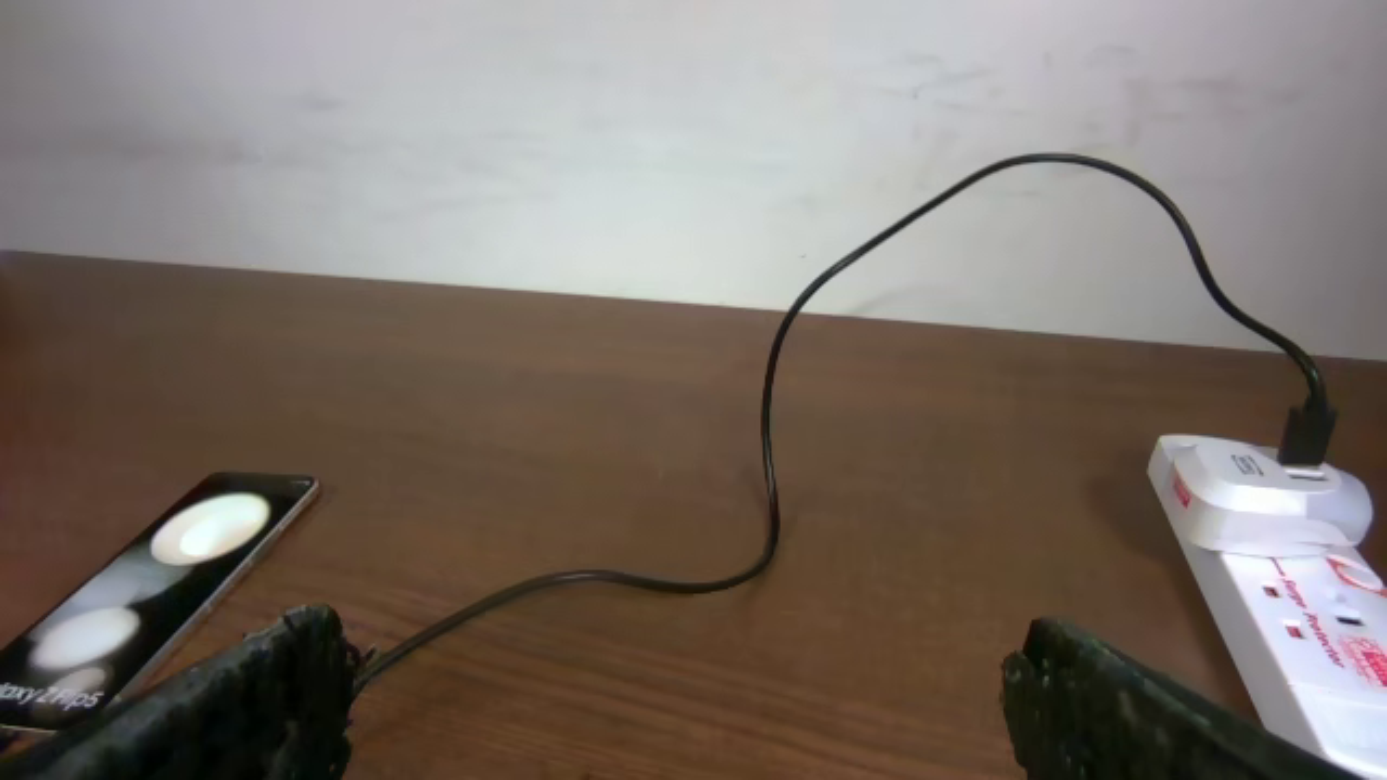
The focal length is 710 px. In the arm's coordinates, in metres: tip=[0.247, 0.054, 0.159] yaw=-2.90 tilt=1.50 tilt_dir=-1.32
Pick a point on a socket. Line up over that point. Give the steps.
Socket: at (1279, 568)
Spot straight below the gripper: below the image
Gap right in the image ≈ 0.250 m
Gap up in the image ≈ 0.163 m
Image right, in the arm's axes = (cos(yaw), sin(yaw)) = (cos(-2.90), sin(-2.90)) = (-0.971, -0.239)
Image up, in the arm's axes = (-sin(yaw), cos(yaw)) = (0.239, -0.971)
Move = gap right * image right + gap up * image up = 0.250 * (-0.971, -0.239) + 0.163 * (0.239, -0.971) = (-0.204, -0.218) m
New position = tip + move = (0.247, 0.054) + (-0.204, -0.218) = (0.043, -0.164) m
Length of the move = sqrt((-0.204)^2 + (-0.218)^2) = 0.299 m
Already lined up (within 0.02 m)? 0.299 >= 0.02, so no
